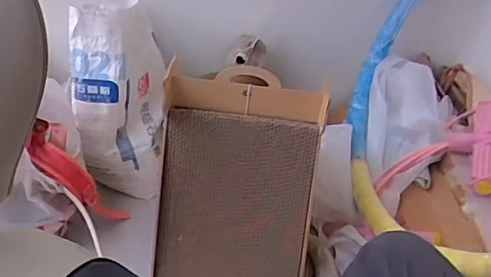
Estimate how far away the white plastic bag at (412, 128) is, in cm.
117.8
